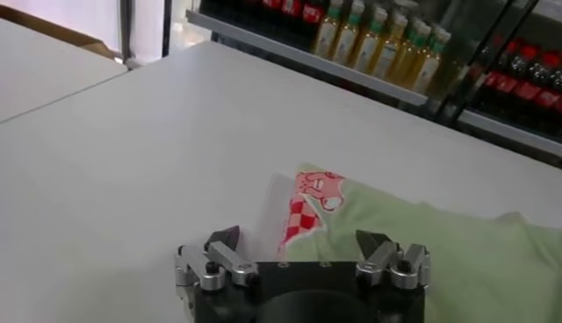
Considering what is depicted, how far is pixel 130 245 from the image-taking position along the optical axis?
0.206 meters

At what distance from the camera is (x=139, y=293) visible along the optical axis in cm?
18.2

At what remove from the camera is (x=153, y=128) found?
31.7 centimetres

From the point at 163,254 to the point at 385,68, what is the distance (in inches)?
38.14

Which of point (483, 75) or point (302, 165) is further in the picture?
point (483, 75)

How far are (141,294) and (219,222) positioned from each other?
0.261 ft

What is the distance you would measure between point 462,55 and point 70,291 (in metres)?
1.038

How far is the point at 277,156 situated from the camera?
34.4cm

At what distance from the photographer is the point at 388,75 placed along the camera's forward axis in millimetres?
994

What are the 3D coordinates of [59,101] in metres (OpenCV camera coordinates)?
(-0.236, -0.069, 0.305)

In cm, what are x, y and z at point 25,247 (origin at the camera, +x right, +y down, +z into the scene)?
(-16.4, 5.2, 18.4)

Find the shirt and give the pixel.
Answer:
(438,246)

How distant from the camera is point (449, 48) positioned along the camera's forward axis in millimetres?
936

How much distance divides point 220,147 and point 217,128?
0.038 meters

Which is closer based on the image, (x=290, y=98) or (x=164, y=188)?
(x=164, y=188)

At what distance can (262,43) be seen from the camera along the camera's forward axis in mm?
997

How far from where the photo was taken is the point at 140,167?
0.266 metres

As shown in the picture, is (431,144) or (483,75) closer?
(431,144)
